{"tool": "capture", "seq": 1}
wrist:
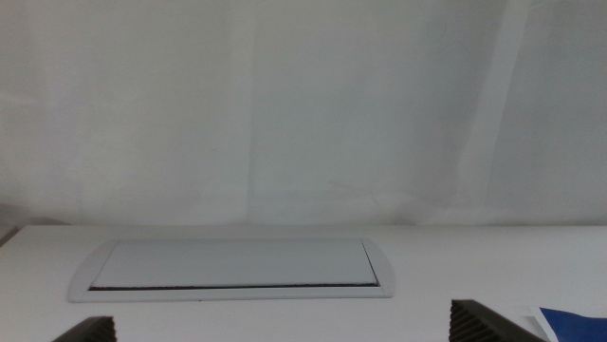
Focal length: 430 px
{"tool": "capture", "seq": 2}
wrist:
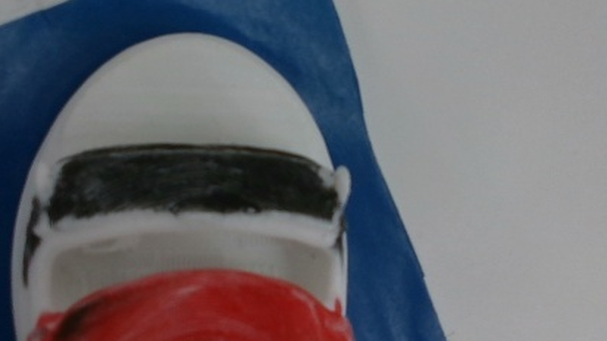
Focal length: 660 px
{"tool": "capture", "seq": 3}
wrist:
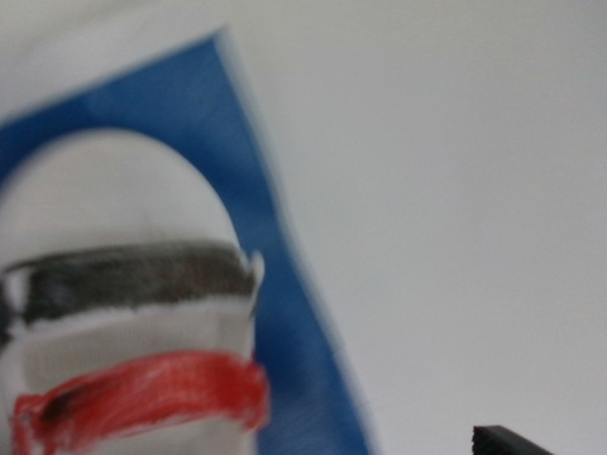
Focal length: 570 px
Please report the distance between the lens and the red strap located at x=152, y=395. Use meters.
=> 0.121
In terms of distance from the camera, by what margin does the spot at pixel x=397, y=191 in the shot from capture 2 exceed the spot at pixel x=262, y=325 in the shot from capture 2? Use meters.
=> 0.035
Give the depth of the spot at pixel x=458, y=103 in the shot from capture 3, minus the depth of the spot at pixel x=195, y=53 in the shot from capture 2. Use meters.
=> 0.042
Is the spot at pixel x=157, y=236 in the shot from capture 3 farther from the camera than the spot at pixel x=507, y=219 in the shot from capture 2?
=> No.
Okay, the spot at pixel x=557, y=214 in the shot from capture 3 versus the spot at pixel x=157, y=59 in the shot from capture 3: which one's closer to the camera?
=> spot at pixel x=157, y=59 in the shot from capture 3
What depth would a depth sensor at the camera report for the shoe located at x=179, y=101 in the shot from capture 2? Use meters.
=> 0.126
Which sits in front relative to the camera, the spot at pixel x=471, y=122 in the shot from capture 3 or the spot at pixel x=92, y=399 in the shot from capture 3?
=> spot at pixel x=92, y=399 in the shot from capture 3
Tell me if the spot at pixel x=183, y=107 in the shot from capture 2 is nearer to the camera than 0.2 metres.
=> Yes.
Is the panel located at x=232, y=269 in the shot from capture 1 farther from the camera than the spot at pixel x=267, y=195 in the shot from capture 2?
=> Yes.
